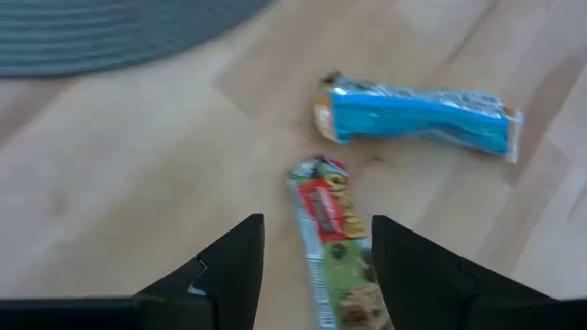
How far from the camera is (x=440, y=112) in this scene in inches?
6.76

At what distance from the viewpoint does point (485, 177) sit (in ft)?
0.670

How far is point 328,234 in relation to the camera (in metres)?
0.149

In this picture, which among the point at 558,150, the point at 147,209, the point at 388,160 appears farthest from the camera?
the point at 558,150

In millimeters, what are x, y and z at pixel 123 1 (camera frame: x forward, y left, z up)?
(158, 83, 79)

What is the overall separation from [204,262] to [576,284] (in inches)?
9.92

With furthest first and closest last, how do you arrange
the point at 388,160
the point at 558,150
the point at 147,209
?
the point at 558,150 → the point at 388,160 → the point at 147,209

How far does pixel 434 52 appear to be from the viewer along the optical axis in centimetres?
20.7

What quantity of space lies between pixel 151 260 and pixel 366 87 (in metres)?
0.131

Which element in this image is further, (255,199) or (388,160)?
(388,160)

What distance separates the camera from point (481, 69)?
21.6cm

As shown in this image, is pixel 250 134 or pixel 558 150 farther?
pixel 558 150

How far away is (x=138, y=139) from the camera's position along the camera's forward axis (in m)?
0.152

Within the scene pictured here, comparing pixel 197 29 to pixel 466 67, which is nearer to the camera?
pixel 197 29

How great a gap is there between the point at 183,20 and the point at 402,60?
12.6 centimetres

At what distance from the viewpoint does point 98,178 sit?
0.145 metres

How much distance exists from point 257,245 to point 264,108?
0.319 feet

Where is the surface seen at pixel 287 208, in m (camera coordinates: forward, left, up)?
(0.167, 0.003, -0.022)

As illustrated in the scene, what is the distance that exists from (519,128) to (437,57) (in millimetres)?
74

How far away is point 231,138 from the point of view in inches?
6.47

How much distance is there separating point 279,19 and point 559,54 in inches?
8.10

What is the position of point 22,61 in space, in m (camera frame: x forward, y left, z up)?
(0.142, 0.119, 0.046)

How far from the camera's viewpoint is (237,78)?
17.0 centimetres
